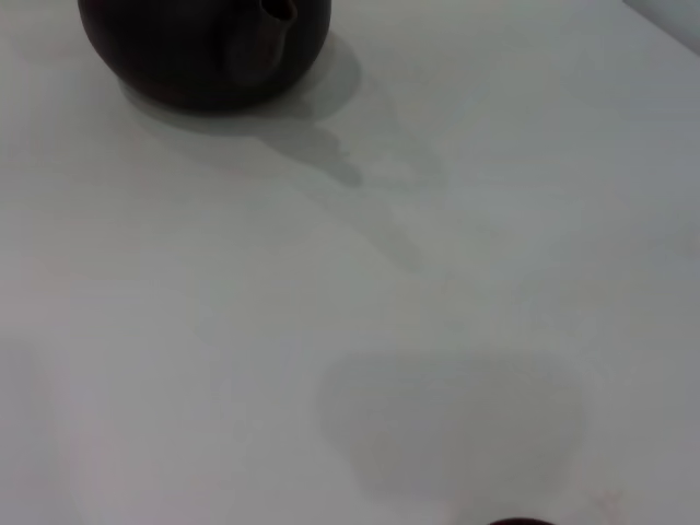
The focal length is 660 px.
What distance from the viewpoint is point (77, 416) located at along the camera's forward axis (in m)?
0.24

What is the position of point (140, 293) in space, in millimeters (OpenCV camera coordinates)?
(-92, 12, 281)

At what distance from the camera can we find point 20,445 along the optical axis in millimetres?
234

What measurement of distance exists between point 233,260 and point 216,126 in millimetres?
99

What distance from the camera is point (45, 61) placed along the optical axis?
0.39 m

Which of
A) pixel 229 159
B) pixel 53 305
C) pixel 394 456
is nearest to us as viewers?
pixel 394 456

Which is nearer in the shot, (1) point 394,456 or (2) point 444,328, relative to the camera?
(1) point 394,456

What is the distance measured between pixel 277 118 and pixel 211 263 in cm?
11.1

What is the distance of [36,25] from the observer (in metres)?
0.42

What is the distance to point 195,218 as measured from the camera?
0.31 meters

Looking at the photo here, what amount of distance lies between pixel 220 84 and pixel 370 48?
131mm

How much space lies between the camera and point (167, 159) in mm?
340

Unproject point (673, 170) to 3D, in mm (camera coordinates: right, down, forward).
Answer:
(172, -51, 365)

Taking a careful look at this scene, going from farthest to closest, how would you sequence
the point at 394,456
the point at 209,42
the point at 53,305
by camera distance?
1. the point at 209,42
2. the point at 53,305
3. the point at 394,456

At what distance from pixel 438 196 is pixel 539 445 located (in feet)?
0.45

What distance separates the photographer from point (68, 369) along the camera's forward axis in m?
0.26

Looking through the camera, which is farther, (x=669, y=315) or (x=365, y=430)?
(x=669, y=315)

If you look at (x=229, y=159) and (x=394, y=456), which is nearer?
(x=394, y=456)

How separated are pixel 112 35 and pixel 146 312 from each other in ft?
0.45

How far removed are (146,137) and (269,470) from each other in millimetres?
200

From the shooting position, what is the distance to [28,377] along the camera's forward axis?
0.25m

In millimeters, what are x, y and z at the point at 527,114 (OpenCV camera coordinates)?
(98, -87, 384)

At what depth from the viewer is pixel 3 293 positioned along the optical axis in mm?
278
